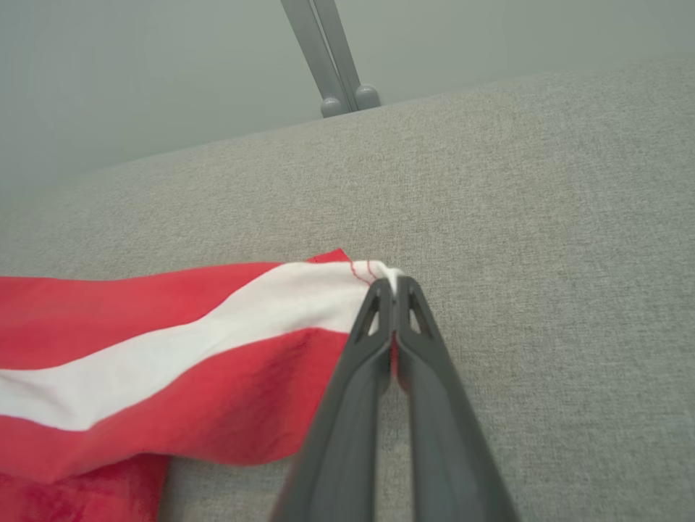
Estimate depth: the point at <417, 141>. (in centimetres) around 24.0 cm
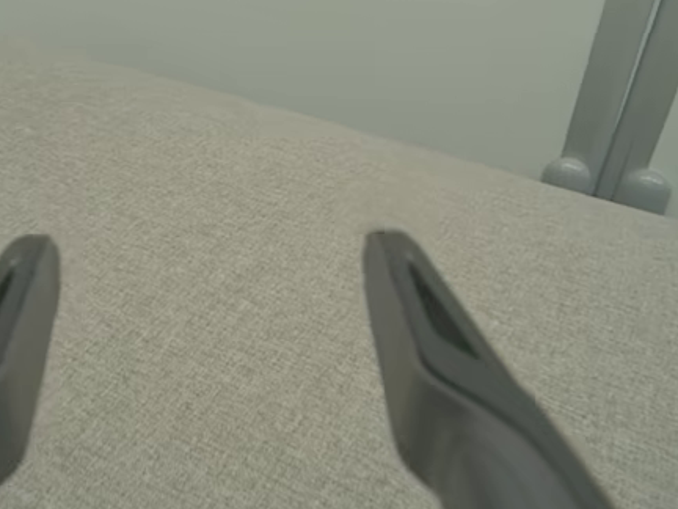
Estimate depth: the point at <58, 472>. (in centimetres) around 20.8 cm
